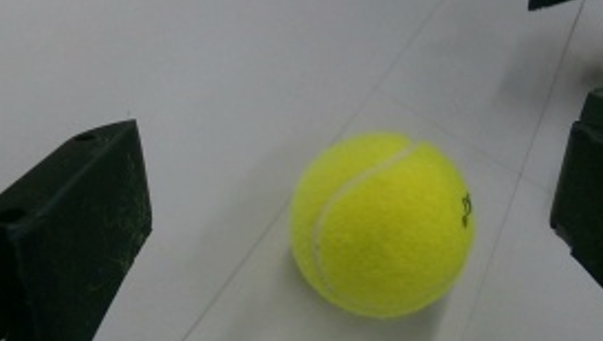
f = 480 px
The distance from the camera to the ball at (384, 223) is 0.14 m.
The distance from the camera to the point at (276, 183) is 0.21 m.
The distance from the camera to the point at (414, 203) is 0.14 m.
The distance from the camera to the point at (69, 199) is 0.07 m.
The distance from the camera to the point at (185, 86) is 0.23 m.
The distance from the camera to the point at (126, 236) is 0.09 m.
